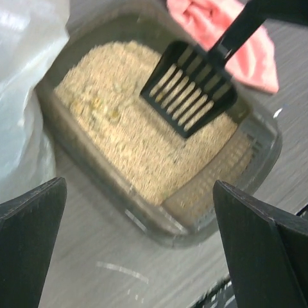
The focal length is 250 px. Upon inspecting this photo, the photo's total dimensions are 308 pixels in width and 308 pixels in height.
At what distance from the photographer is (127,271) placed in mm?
360

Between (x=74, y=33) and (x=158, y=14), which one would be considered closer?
(x=74, y=33)

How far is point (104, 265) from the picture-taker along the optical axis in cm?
35.8

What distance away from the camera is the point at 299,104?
489 mm

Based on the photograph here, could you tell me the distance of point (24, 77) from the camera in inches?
8.30

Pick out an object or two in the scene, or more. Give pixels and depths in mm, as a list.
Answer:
- scoop [191, 89]: 321 mm

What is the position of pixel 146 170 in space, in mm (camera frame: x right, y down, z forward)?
(-13, 27, 394)

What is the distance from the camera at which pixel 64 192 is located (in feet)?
0.478

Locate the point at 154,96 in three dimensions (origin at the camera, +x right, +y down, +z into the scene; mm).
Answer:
(0, -80, 350)

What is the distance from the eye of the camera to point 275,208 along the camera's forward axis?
101 millimetres

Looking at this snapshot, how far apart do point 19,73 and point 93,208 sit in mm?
228

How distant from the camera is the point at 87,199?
0.382 m

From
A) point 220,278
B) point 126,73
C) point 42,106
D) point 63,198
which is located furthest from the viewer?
point 126,73

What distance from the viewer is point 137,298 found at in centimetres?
35.2

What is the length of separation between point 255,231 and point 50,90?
0.976 ft

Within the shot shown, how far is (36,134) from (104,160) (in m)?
0.087

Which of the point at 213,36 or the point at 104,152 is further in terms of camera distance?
the point at 213,36

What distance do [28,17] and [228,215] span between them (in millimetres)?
208
